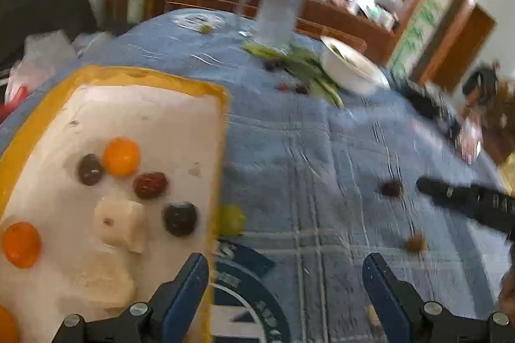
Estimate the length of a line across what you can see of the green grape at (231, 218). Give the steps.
True span ≈ 2.5 cm
Edges: (231, 204), (231, 237)
Apparent span = 237 - 204 = 33 px
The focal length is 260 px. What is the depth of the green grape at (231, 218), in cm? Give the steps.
Distance = focal length × true span / apparent span = 260 × 2.5 / 33 = 19.7 cm
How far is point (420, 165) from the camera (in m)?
0.361
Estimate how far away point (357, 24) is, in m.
0.931
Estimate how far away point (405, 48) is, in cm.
111.9
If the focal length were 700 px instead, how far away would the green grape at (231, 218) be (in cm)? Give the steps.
Distance = focal length × true span / apparent span = 700 × 2.5 / 33 = 53.0 cm
